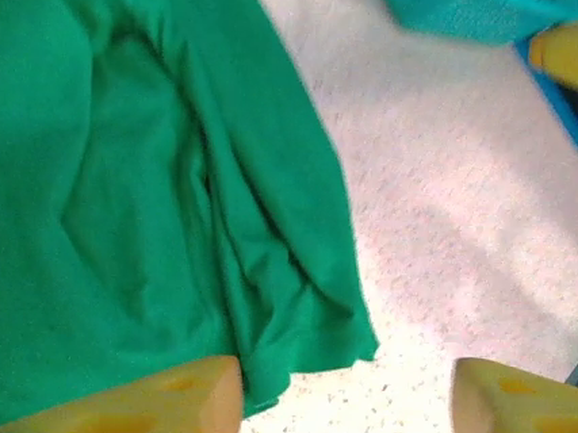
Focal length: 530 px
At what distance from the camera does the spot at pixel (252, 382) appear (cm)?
27.1 cm
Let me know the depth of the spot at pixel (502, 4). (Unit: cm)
48.1 cm
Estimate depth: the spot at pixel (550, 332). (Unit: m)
0.462 m
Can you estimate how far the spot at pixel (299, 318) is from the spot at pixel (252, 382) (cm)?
4.8 cm
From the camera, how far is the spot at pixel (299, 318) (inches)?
11.9 in
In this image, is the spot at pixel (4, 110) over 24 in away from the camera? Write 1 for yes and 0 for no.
0
